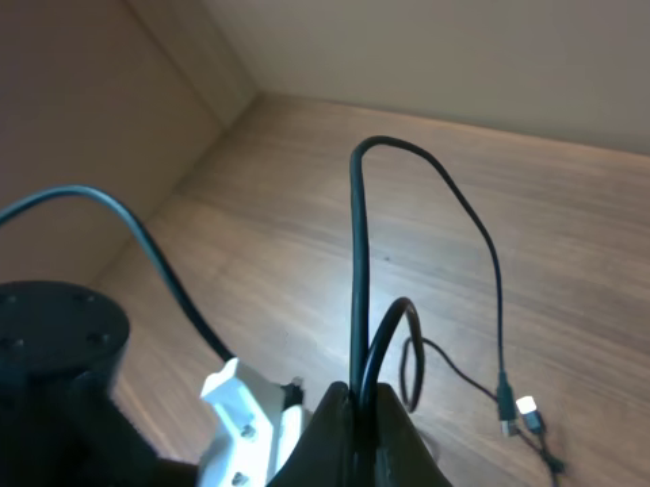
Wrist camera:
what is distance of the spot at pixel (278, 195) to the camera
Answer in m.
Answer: 0.728 meters
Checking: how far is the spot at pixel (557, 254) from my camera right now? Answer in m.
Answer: 0.462 meters
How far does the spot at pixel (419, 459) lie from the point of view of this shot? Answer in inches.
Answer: 2.4 inches
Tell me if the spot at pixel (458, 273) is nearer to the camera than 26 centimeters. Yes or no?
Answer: no
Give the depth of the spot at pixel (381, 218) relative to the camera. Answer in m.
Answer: 0.605 meters
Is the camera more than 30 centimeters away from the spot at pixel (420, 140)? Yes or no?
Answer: yes
